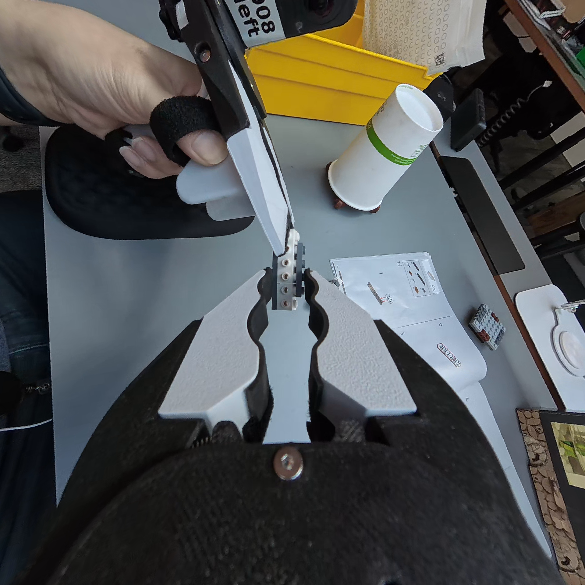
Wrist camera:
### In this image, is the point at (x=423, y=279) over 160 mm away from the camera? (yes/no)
yes

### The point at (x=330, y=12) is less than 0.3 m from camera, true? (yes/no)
yes

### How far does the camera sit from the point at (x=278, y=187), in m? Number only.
0.138

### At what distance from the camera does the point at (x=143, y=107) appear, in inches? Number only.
5.5

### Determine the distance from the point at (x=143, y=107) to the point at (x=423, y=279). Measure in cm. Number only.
35.9

